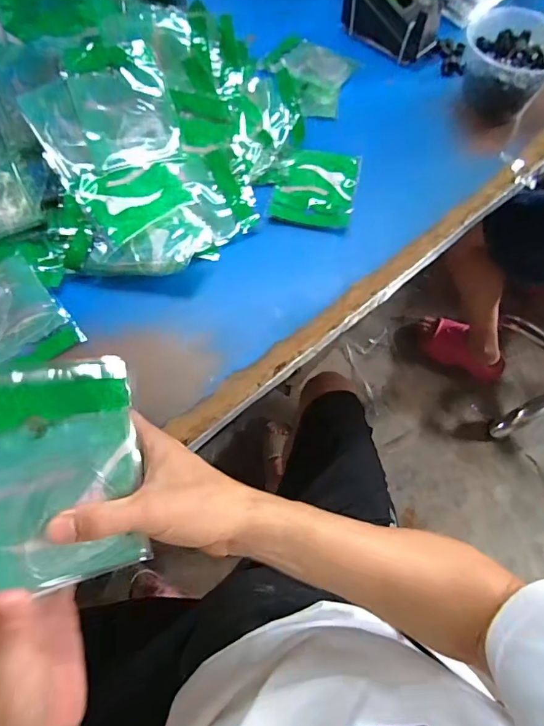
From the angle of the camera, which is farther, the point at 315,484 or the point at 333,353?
the point at 333,353

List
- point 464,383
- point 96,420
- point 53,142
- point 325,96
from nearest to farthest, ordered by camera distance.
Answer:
point 96,420 → point 53,142 → point 325,96 → point 464,383

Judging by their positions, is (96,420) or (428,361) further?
(428,361)

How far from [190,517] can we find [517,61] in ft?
2.38

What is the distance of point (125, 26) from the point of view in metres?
0.51

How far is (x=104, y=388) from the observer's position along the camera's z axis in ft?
0.94

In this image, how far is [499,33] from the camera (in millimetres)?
611

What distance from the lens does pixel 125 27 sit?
506mm

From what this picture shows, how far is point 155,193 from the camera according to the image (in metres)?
0.50

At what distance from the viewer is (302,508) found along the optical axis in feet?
1.09

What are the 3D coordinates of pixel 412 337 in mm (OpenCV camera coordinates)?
(413, -73, 1265)

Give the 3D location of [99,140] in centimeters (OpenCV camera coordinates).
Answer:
(-19.2, -24.8, 50.1)

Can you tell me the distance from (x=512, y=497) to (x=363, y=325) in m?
0.61

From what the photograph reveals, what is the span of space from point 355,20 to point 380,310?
0.78 meters

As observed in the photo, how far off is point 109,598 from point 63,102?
93.5 cm

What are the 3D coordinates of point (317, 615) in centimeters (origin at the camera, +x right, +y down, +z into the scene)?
(4.6, 25.0, 43.1)

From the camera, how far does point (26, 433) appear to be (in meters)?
0.27

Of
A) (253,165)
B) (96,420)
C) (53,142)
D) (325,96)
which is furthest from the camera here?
(325,96)

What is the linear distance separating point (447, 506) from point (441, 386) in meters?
0.33

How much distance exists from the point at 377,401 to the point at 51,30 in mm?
1017

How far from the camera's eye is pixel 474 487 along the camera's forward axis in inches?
43.67

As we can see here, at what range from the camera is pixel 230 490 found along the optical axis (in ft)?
1.03

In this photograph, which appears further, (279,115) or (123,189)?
(279,115)
